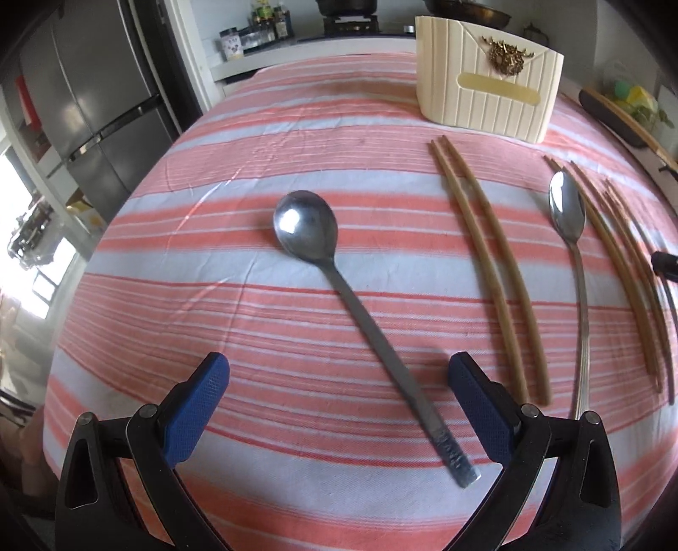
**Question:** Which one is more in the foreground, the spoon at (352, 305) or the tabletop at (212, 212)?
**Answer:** the spoon

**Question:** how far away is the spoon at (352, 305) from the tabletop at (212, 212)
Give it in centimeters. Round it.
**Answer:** ~13 centimeters

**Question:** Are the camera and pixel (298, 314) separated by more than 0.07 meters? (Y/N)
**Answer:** Y

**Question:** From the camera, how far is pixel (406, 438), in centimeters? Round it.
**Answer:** ~9 centimeters

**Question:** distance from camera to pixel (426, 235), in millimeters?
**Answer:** ~147 millimeters

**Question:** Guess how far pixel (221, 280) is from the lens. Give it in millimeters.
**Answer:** ~145 millimeters

